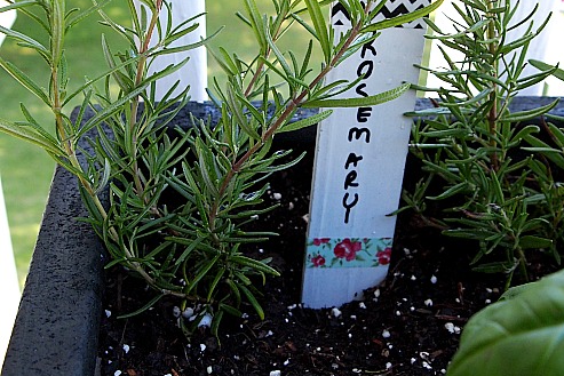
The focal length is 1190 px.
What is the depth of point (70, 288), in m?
0.429
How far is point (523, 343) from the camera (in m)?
0.324
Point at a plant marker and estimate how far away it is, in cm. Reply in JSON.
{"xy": [362, 161], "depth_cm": 48.2}
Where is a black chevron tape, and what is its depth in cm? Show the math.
Position in the image: (390, 7)
Endpoints: (332, 12), (430, 1)
Apparent span = √((430 - 332)² + (12 - 1)²) = 99 px
True span ≈ 3.7 cm
Distance = focal length · true span / apparent span = 1190 · 3.7 / 99 = 44.5 cm
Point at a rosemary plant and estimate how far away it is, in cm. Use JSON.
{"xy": [485, 74], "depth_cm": 45.8}
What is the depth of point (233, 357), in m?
0.463
